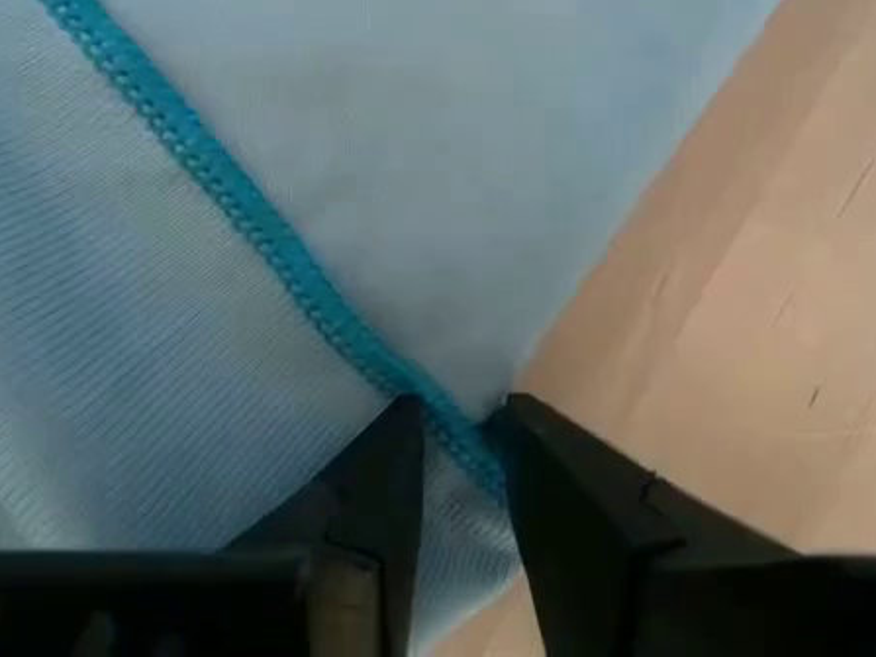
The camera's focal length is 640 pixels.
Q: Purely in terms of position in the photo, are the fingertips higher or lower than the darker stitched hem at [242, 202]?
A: lower
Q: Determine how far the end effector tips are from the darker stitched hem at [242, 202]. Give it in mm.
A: 51 mm
